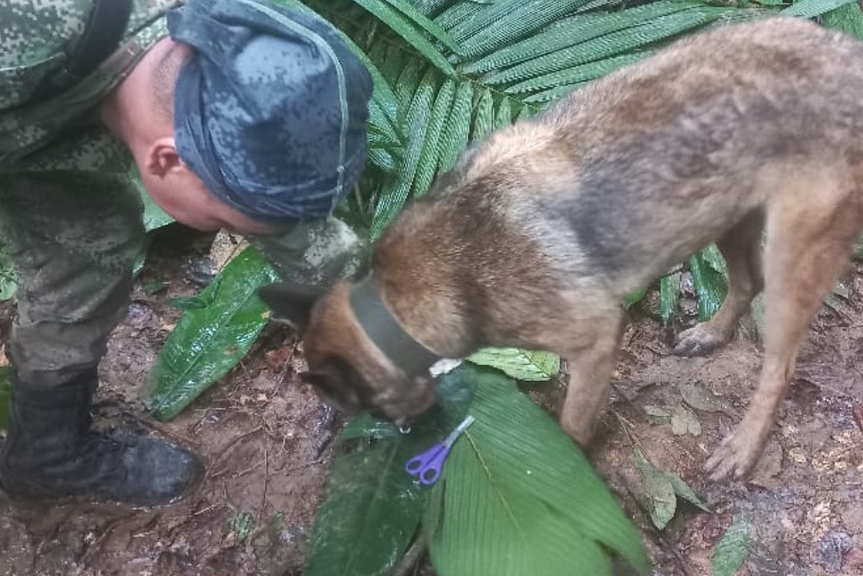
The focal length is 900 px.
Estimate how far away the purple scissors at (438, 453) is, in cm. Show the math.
Edge pixels: (405, 471), (474, 419)
Physical size across the line of sight ≈ 26.0 cm
Size in pixels = √((474 − 405)² + (471 − 419)²) = 86 px
Depth = focal length × physical size / size in pixels = 900 × 26.0 / 86 = 272.1 cm
